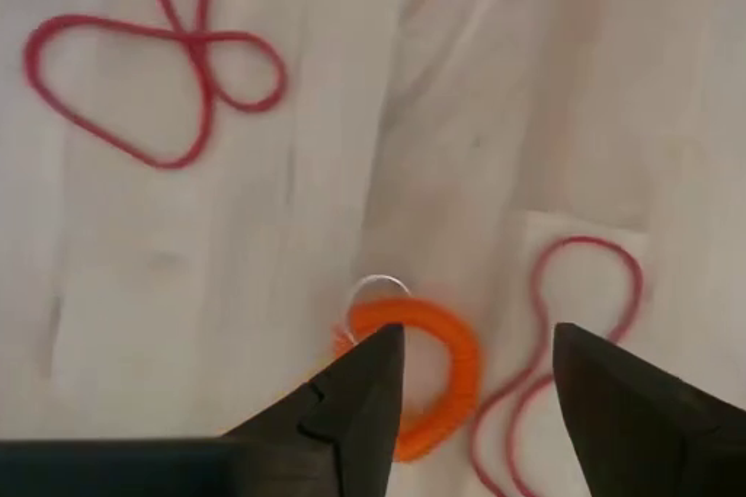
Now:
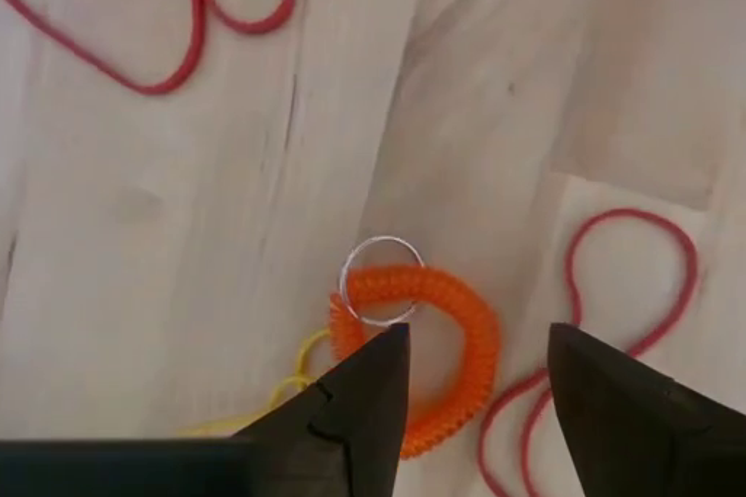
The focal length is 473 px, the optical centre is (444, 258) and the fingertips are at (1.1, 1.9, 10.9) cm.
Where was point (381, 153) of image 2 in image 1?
[368, 204]
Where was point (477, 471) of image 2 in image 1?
[470, 473]
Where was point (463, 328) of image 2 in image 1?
[448, 348]
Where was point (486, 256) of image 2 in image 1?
[463, 285]
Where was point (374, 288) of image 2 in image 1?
[370, 319]
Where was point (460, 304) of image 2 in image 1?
[444, 327]
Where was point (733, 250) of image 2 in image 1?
[672, 265]
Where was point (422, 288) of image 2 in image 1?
[411, 316]
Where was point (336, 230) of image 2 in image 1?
[333, 272]
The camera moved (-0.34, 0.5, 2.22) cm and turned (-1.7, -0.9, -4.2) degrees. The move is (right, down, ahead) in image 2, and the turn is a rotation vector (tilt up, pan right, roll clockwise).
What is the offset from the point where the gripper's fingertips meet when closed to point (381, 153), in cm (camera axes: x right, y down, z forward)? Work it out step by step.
Match in image 1: (368, 204)
Lens distortion: small
Corrected for the turn = (368, 204) rotated by (1.7, 0.9, 4.2) degrees = (380, 185)
Parallax in y = 185 − 153 = 32 px
Pixels from centre = 185 − 258 = -73 px
Depth = (focal length × move down − pixels from centre × move ahead) / parallax = (473 × 0.5 − (-73) × 2.22) / 32 = (236.5 − (-162.06)) / 32 = 398.56 / 32 = 12.5 cm
Right of the camera = (x − centre x) × depth / focal length = (381 − 444) × 12.5 / 473 = -1.7 cm
Down from the camera = (y − centre y) × depth / focal length = (153 − 258) × 12.5 / 473 = -2.8 cm
From the fingertips = (right, down, depth) − fingertips = (-1.7, -2.8, 12.5) − (1.1, 1.9, 10.9) = (-2.8, -4.7, 1.6) cm
Between the fingers? no
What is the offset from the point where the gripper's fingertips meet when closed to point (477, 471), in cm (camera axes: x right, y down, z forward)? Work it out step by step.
Match in image 1: (470, 473)
Lens distortion: small
Corrected for the turn = (470, 473) rotated by (1.7, 0.9, 4.2) degrees = (462, 458)
Parallax in x = 462 − 477 = -15 px
Pixels from centre = 462 − 444 = 18 px
Depth = (focal length × move right − pixels from centre × move ahead) / parallax = (473 × (-0.34) − 18 × 2.22) / (-15) = (-160.82 − 39.96) / (-15) = -200.78 / (-15) = 13.4 cm
Right of the camera = (x − centre x) × depth / focal length = (477 − 444) × 13.4 / 473 = 0.9 cm
Down from the camera = (y − centre y) × depth / focal length = (471 − 258) × 13.4 / 473 = 6.0 cm
From the fingertips = (right, down, depth) − fingertips = (0.9, 6.0, 13.4) − (1.1, 1.9, 10.9) = (-0.2, 4.1, 2.5) cm
Between the fingers? no
